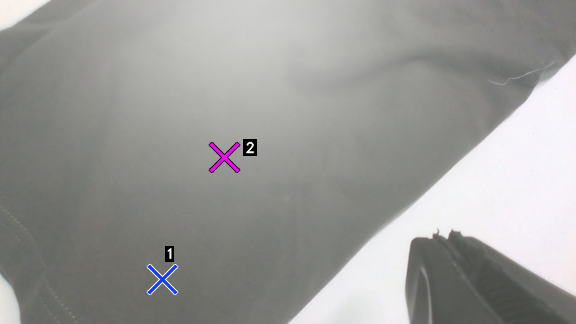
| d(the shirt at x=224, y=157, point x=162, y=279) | 8cm. |
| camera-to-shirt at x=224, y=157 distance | 25cm. |
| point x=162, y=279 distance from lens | 23cm. |
